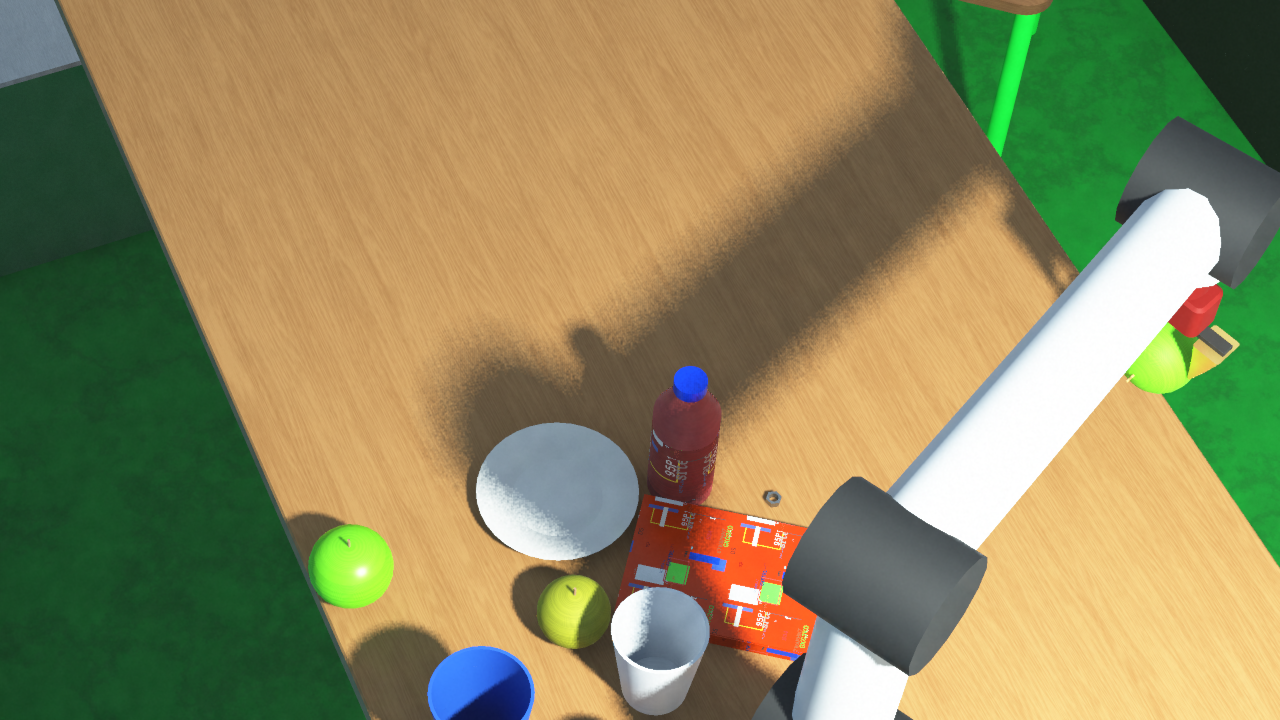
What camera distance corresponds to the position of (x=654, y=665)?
2.27 meters

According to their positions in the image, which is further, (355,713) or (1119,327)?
(355,713)

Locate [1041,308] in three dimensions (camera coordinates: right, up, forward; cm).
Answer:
(39.4, 5.0, 251.8)

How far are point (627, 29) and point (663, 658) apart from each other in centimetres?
75.3

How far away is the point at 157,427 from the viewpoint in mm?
3457

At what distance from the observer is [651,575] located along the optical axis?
2.30 meters

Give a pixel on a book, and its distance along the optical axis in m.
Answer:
(722, 573), 2.308 m

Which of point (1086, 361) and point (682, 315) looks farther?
point (682, 315)

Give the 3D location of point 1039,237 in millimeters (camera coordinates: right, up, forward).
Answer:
(400, 123, 2570)

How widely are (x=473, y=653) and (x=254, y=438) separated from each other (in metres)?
0.37

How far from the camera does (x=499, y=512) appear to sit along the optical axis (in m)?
2.34

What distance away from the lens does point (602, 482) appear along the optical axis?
7.779ft

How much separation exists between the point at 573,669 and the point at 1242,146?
1936mm

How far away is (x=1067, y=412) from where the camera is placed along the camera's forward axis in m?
1.96

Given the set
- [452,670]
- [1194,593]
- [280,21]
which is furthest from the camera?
[280,21]

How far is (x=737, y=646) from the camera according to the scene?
2279 mm

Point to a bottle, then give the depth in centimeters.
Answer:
(684, 439), 227.0 centimeters

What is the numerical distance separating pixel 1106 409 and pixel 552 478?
1.758 ft

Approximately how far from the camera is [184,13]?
2.69 meters
